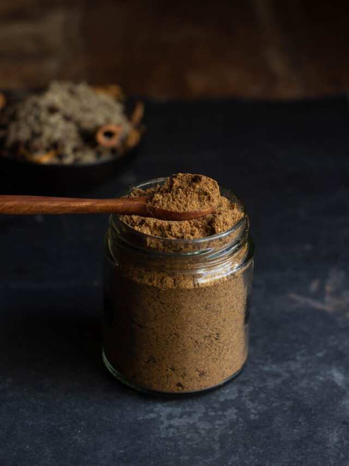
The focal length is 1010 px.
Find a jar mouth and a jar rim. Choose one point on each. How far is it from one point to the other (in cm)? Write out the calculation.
Jar mouth: at (180, 242), depth ≈ 45.0 cm
Jar rim: at (177, 241), depth ≈ 44.9 cm
Gap across the image ≈ 0.1 cm
Depth gap = 45.0 - 44.9 = 0.1 cm
Distance = √(gap across the image² + depth gap²) = √(0.1² + 0.1²) = 0.1 cm
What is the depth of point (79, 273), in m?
0.58
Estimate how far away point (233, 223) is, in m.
0.47
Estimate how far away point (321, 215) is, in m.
0.65
